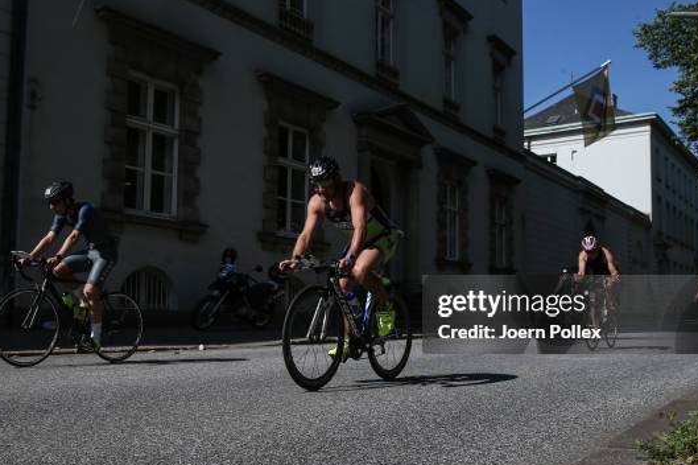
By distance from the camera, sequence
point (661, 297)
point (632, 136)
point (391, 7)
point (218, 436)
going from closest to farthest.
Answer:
point (218, 436) → point (661, 297) → point (391, 7) → point (632, 136)

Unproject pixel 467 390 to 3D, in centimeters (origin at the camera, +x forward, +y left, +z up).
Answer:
(654, -93, -124)

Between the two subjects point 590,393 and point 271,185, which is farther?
point 271,185

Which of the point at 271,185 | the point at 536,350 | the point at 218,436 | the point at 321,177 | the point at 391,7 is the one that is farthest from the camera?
the point at 391,7

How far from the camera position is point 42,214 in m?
12.2

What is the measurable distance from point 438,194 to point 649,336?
1115 centimetres

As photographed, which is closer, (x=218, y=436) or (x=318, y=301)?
(x=218, y=436)

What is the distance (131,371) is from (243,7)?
10.6 metres

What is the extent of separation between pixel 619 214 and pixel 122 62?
37.3 m

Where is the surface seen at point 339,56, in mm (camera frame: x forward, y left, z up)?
(19867, 221, 4221)

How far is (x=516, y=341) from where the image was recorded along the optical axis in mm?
9863

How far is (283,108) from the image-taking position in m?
17.3

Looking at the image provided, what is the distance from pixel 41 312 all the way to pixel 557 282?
22.0 feet

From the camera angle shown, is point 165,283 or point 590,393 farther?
point 165,283

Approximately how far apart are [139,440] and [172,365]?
4.06m

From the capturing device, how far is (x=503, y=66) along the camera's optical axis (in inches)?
1187

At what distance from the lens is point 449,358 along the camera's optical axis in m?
9.50

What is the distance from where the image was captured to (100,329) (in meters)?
8.30

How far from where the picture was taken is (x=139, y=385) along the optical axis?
21.5 feet

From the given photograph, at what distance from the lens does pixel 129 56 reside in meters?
13.7

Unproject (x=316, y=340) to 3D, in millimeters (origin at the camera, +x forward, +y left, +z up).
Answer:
(6125, 243, -792)

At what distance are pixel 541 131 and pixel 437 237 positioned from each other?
106 ft

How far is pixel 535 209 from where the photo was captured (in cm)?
3233
